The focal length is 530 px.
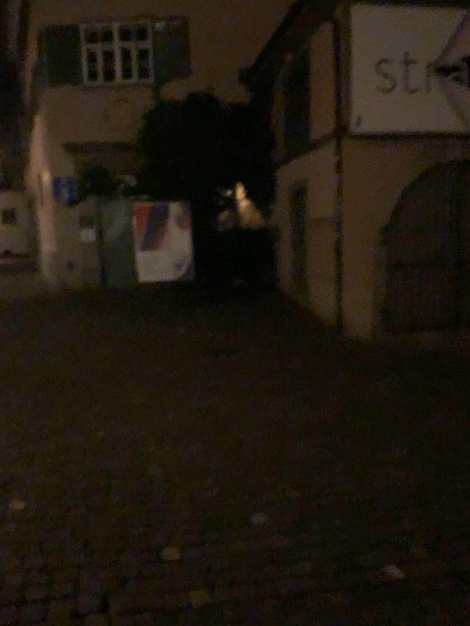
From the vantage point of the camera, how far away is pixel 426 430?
431 centimetres

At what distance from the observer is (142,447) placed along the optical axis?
378cm

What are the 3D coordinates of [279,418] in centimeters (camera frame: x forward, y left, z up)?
(449, -38, -95)

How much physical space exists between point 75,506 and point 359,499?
5.39 feet

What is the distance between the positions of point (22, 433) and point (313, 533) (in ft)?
7.63

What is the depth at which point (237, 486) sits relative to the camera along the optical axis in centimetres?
328

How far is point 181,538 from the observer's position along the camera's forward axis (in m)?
2.70

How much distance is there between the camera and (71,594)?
2.23m

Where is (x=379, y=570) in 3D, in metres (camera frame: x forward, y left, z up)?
(2.51, -0.69, -1.25)

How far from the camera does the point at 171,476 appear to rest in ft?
11.0

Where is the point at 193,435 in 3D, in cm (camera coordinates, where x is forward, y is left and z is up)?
(404, 31, -98)

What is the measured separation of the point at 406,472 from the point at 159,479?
1.63 metres

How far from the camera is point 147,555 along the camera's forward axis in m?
2.54

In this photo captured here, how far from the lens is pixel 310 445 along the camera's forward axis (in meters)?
3.95

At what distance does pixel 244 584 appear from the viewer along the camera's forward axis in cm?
237
